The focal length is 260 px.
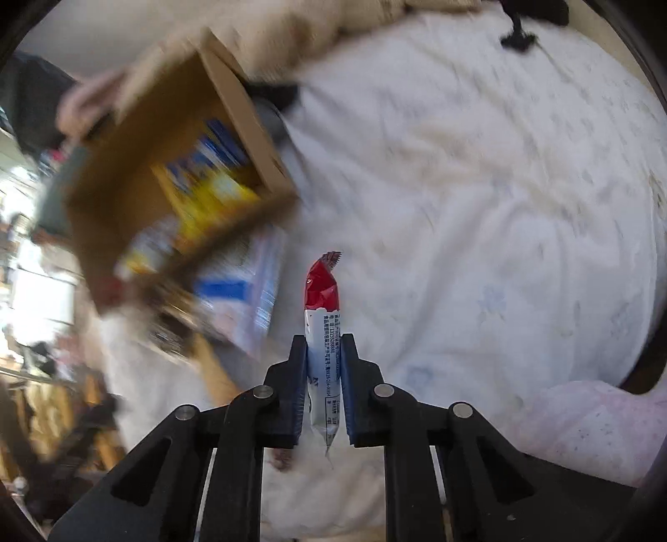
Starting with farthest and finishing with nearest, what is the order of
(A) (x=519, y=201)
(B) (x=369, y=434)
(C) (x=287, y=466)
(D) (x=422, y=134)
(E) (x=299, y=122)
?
(E) (x=299, y=122) → (D) (x=422, y=134) → (C) (x=287, y=466) → (A) (x=519, y=201) → (B) (x=369, y=434)

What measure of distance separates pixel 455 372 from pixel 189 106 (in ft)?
1.251

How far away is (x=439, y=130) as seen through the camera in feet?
0.646

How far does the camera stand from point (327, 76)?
0.946 feet

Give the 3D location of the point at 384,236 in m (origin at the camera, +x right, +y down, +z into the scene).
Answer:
(0.050, -0.033, 0.204)

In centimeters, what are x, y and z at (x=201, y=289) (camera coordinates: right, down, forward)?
(-10.6, 1.1, 20.6)

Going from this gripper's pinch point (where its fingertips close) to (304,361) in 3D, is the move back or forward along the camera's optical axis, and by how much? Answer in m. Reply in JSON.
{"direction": "back", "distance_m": 0.032}

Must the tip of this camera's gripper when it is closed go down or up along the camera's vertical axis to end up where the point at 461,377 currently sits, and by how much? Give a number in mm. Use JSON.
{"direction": "down", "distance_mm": 35}

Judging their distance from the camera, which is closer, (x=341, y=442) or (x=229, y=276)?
(x=341, y=442)

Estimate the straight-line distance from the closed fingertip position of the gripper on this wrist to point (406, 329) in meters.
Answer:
0.079

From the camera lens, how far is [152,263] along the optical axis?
0.222 meters

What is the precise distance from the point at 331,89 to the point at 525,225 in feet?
0.922

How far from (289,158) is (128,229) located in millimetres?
269

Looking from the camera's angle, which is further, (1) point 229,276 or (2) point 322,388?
(1) point 229,276

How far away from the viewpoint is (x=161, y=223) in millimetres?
271

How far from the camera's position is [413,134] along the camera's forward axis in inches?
8.20

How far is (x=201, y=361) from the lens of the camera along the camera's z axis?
9.58 inches

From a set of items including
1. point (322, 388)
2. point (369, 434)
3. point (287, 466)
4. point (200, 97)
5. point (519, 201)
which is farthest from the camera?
point (200, 97)

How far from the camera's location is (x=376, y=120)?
0.229 meters

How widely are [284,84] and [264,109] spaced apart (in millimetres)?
83

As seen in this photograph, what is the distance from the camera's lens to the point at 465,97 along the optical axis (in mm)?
192

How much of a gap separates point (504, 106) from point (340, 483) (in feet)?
1.270

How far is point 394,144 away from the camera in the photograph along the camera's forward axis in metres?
0.216

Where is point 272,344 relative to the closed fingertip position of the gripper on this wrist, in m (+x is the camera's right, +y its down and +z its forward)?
(-0.046, 0.024, 0.093)

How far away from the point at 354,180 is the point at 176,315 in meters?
0.259

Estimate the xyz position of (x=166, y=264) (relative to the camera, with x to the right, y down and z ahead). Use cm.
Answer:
(-14.7, -1.2, 20.9)

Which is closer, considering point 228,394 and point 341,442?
point 341,442
